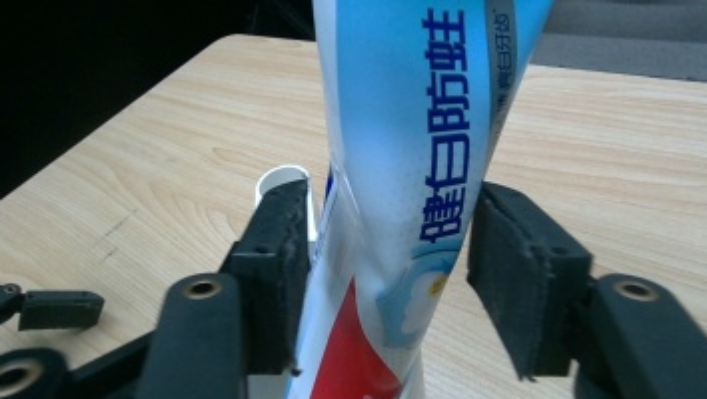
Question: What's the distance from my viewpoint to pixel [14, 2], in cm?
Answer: approx. 100.7 cm

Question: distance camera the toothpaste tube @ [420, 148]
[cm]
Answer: approx. 7.1 cm

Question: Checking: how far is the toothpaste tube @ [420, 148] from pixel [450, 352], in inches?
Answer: approx. 6.7 in

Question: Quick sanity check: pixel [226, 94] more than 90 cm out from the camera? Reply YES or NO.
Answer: NO

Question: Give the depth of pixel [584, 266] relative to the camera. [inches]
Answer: approx. 2.7 in

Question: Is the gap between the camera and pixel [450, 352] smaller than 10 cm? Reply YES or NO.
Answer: NO

